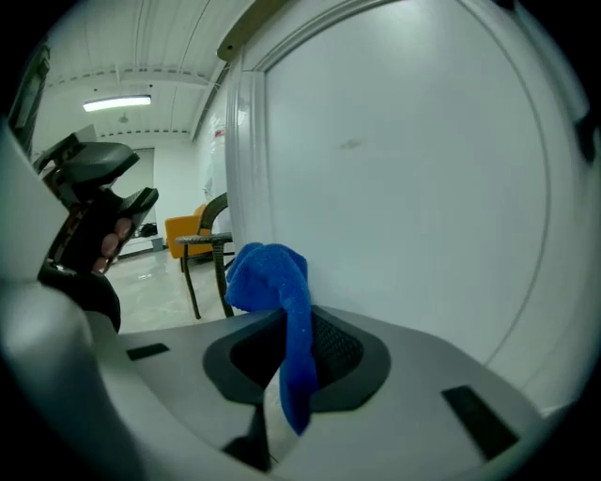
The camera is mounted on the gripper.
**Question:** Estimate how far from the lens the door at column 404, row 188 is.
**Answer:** 0.061 meters

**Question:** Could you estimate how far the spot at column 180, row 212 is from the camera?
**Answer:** 2.786 meters

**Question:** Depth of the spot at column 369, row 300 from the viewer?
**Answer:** 0.086 meters

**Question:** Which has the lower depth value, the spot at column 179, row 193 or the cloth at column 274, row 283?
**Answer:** The cloth at column 274, row 283

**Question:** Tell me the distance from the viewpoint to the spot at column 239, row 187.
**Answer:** 0.164 meters

